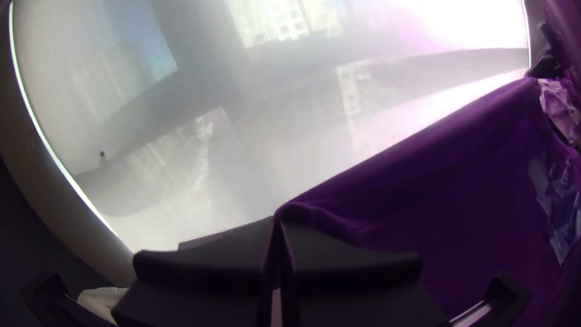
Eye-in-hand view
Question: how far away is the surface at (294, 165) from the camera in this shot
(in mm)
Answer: 419 mm.

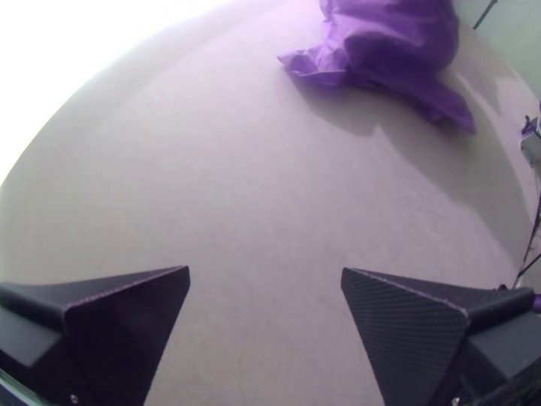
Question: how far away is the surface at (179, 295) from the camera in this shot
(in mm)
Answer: 97 mm.

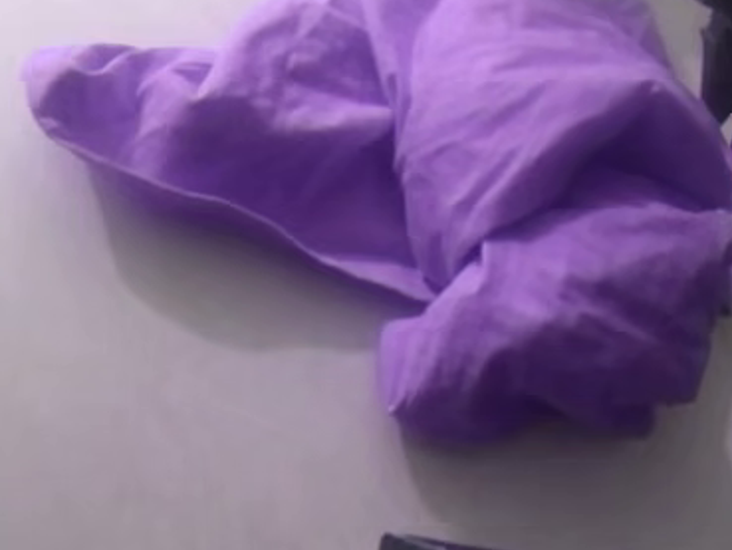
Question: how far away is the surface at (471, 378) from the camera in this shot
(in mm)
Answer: 277 mm.

